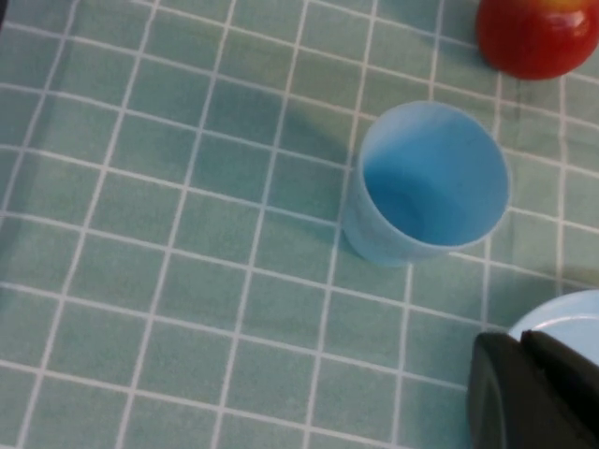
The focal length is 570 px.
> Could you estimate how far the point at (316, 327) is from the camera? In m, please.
About 0.355 m
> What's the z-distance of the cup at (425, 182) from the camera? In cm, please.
About 36.5 cm
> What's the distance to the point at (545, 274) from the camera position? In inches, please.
About 15.3 in
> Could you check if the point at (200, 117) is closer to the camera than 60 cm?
Yes
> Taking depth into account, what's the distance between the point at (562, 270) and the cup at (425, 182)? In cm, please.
About 11.6 cm
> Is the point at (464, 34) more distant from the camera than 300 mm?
Yes
